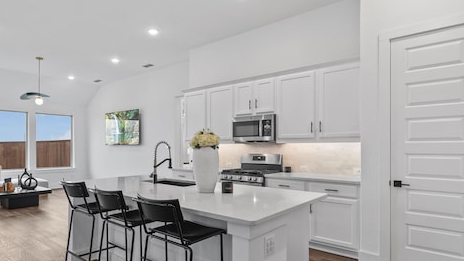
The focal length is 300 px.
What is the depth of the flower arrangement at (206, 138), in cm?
248.8
